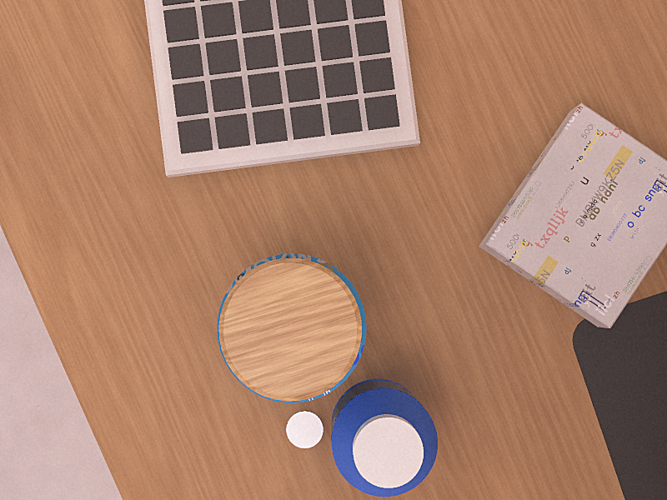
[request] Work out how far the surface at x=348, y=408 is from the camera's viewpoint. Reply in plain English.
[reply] 509 millimetres, roughly.
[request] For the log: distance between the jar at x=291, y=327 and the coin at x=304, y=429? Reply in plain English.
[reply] About 140 millimetres.
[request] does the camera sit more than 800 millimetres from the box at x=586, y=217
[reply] no
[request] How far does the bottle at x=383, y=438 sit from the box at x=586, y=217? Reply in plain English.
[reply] I'd say 159 millimetres.
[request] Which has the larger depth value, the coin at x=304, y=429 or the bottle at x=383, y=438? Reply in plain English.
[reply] The coin.
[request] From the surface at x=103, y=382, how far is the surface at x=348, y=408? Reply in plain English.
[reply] My estimate is 143 millimetres.
